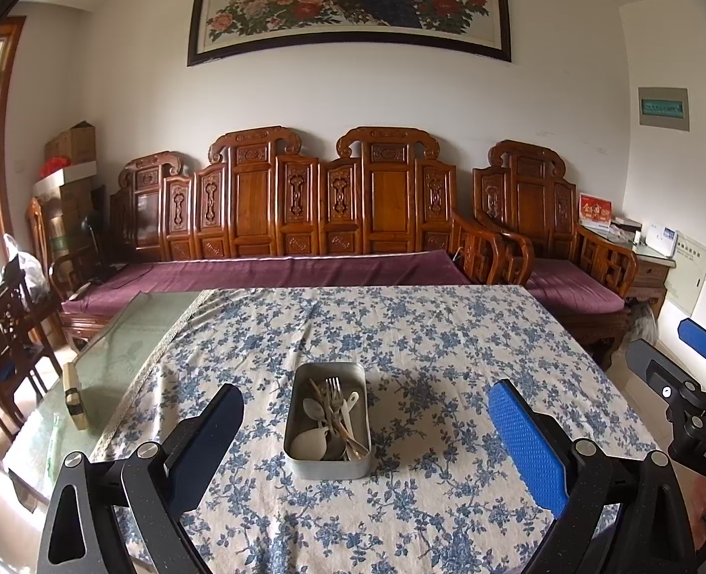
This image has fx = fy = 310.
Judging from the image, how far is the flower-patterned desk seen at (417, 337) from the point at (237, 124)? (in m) about 1.47 m
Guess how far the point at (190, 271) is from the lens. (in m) about 1.40 m
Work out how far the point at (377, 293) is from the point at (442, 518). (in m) about 0.66 m
